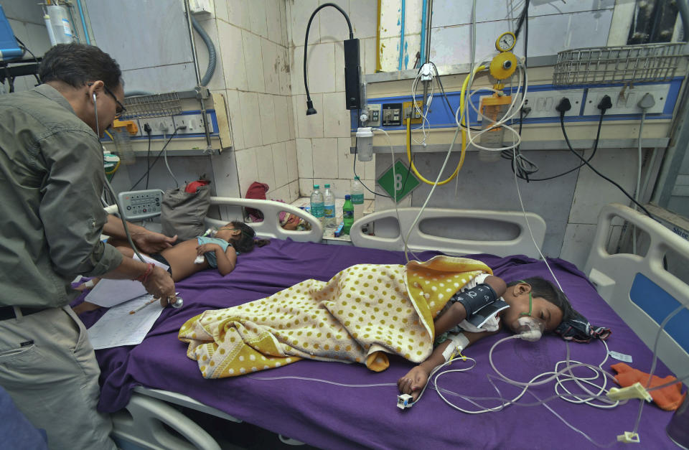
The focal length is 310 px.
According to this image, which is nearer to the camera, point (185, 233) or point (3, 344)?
point (3, 344)

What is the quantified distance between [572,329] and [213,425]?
1.66 meters

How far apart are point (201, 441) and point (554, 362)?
4.27ft

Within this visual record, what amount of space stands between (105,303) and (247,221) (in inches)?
41.7

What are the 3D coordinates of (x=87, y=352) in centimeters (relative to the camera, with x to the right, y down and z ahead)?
(-97, 48, 117)

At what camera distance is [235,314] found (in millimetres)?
1331

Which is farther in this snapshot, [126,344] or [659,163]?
[659,163]

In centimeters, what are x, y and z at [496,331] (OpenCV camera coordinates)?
(62, 44, 127)

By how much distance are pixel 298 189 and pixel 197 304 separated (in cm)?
198

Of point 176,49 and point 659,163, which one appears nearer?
point 659,163

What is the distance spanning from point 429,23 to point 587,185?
1.25 meters

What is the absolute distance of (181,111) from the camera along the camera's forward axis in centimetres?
218

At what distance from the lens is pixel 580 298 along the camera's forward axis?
1.45m

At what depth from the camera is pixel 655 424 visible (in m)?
0.89

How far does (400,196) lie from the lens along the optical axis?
202cm

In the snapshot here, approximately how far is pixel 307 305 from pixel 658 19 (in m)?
2.03

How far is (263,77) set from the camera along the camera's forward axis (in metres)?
2.54

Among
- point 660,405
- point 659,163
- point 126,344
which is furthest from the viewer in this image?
point 659,163

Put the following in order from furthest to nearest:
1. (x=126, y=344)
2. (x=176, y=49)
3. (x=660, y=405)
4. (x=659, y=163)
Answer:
(x=176, y=49) > (x=659, y=163) > (x=126, y=344) > (x=660, y=405)

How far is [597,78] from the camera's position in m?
1.47

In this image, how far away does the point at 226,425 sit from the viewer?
4.94 ft

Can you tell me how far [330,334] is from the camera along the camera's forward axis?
3.92 feet

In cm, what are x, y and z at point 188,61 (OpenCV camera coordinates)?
(-104, -109, 207)
